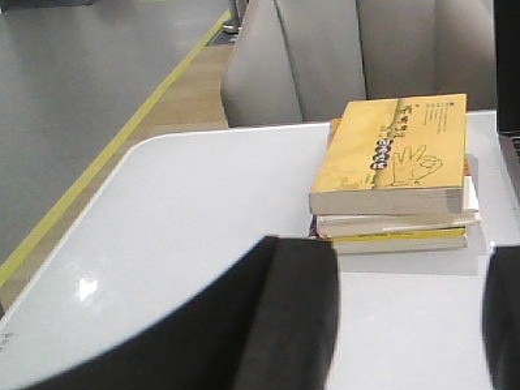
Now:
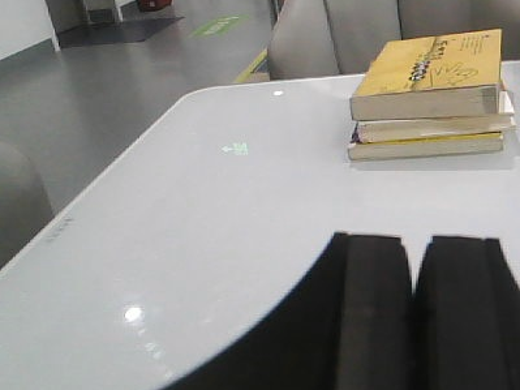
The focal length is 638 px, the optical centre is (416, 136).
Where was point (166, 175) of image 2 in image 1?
[113, 268]
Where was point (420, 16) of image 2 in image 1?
[383, 45]
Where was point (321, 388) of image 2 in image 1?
on the gripper
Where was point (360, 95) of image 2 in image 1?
[319, 191]
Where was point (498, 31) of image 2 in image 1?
[463, 97]
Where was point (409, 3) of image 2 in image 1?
[372, 27]
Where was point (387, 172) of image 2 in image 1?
[348, 274]
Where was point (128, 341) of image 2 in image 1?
out of view
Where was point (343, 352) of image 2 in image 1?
on the gripper
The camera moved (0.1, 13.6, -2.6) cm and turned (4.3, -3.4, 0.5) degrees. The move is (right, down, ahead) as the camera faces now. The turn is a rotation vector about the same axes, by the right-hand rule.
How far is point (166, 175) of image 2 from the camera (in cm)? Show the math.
Same point in image 1: (113, 268)
Lens distortion: small
With the camera's turn undone = (113, 268) rotated by (-4.3, 3.4, -0.5) degrees = (154, 317)
Disparity in y = 317 − 175 = 142 px
Pixels from centre = 317 − 136 = 181 px
Depth = (focal length × move down − pixels from centre × move ahead) / disparity = (638 × 13.6 − 181 × (-2.6)) / 142 = (8676.8 − (-470.6)) / 142 = 9147.4 / 142 = 64.4 cm
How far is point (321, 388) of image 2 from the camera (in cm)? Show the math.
Same point in image 1: it moves with the camera, so can't triangulate
Depth by eye ≈ 7.4 cm
